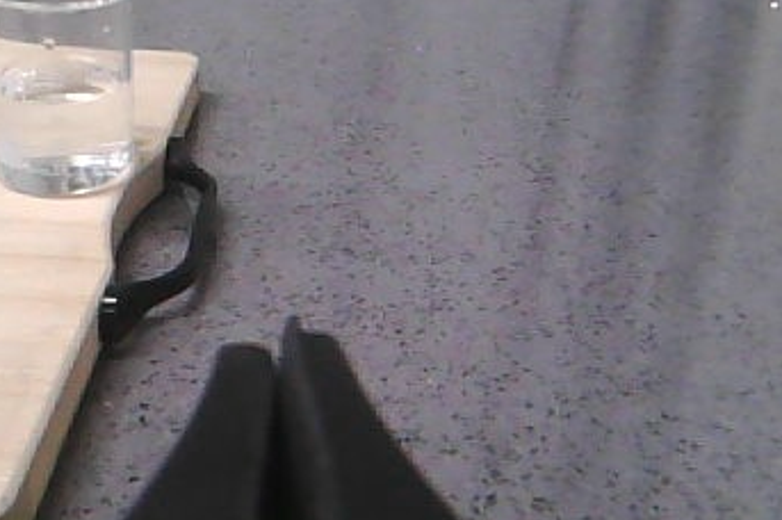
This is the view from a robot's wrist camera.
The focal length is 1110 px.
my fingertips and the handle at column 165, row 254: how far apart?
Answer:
About 22.9cm.
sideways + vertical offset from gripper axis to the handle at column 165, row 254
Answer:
Left: 3.5cm, then down: 8.9cm.
